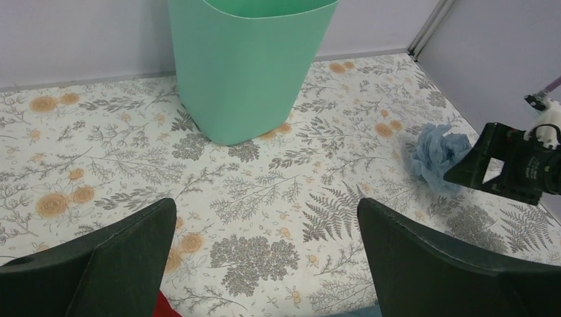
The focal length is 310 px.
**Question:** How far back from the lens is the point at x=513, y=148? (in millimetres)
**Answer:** ~446 mm

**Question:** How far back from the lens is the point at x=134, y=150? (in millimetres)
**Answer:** ~510 mm

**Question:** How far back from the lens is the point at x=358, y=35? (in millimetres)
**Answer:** ~791 mm

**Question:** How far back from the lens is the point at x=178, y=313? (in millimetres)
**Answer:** ~390 mm

